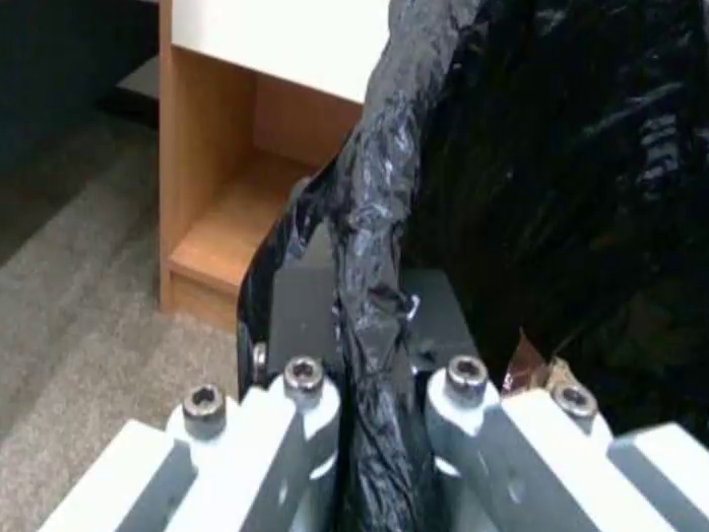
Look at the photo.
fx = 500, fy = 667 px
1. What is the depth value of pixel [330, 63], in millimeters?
461 millimeters
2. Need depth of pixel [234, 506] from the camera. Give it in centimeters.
6.7 centimeters
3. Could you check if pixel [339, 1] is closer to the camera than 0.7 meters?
yes
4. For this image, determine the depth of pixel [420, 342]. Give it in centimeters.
10.4 centimeters
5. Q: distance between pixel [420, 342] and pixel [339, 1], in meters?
0.383 meters
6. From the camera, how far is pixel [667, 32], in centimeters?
17.0 centimeters
